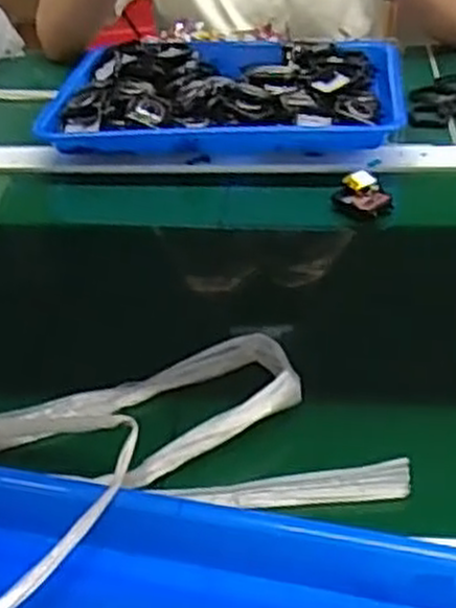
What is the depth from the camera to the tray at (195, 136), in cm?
82.9
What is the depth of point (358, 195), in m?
0.666
